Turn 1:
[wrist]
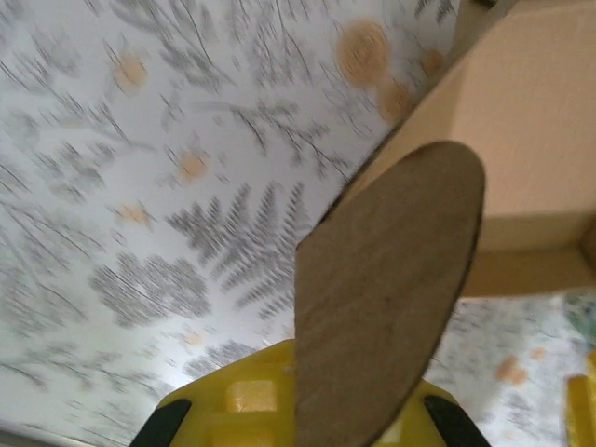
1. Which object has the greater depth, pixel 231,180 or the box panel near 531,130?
pixel 231,180
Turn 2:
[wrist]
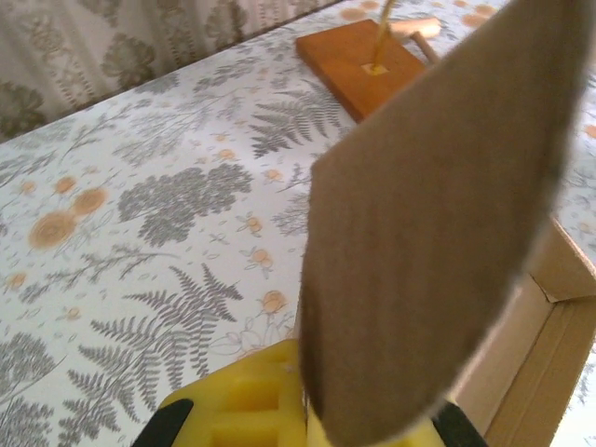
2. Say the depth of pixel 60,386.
25.9 centimeters
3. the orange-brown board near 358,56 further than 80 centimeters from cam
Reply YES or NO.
NO
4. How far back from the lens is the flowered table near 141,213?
34.5 centimeters
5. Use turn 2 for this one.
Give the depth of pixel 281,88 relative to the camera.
45.1 centimeters
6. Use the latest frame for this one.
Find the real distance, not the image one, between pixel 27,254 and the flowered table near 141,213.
10.2 centimeters
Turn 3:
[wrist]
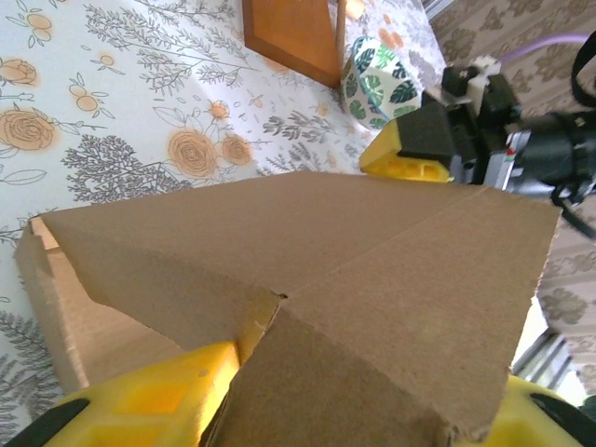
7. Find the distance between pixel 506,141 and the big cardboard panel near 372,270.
16.4 centimeters
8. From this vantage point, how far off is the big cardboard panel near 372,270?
9.6 centimeters
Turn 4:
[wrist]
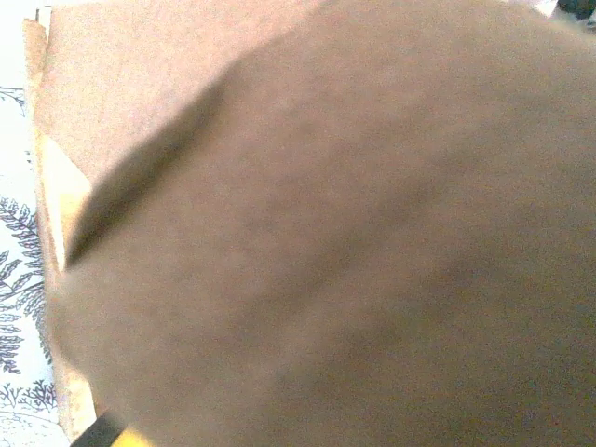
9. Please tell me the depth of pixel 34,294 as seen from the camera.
14.1 centimeters
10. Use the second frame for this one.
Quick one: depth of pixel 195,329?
28.2 centimeters
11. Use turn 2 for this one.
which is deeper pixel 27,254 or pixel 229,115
pixel 229,115
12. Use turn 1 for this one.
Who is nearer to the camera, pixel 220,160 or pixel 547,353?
pixel 220,160
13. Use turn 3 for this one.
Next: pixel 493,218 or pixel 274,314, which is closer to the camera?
pixel 274,314
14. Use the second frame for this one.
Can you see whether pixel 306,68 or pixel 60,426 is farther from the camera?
pixel 306,68
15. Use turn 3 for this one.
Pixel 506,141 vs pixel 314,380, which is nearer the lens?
pixel 314,380
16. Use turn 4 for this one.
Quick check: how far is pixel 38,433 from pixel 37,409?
0.9 centimeters
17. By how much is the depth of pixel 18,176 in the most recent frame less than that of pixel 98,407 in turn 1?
10.2 centimeters
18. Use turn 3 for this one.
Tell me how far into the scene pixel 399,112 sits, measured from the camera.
46.1 centimeters
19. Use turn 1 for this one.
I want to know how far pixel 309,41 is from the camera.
21.7 centimeters
